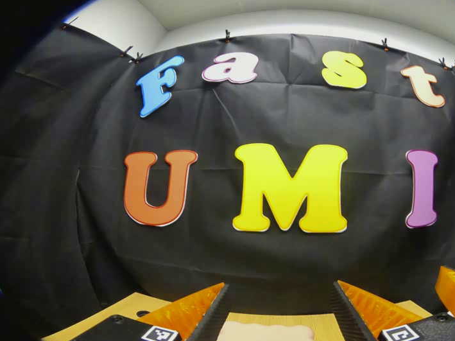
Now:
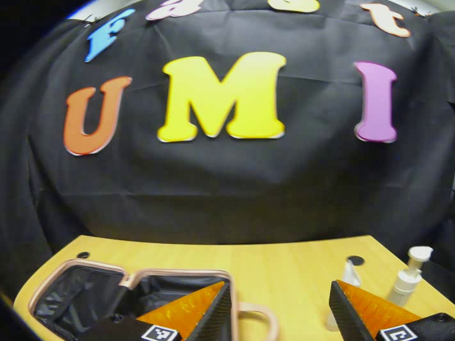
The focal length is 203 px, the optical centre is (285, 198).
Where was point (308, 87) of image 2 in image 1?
[366, 181]
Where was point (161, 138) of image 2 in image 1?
[235, 226]
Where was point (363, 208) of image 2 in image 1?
[407, 282]
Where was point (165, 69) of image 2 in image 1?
[236, 153]
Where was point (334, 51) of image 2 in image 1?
[385, 137]
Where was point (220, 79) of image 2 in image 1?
[291, 173]
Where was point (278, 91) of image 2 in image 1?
[342, 188]
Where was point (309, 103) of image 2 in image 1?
[368, 197]
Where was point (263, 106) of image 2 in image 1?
[330, 204]
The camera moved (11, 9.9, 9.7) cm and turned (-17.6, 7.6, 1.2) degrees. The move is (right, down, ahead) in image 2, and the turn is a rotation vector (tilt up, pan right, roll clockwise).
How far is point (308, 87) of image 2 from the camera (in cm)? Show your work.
Match in image 1: (366, 181)
Lens distortion: too large to triangulate
Depth by eye ≈ 47.1 cm
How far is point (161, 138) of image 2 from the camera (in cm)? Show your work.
Match in image 1: (235, 226)
Lens distortion: too large to triangulate
Depth by eye ≈ 44.3 cm
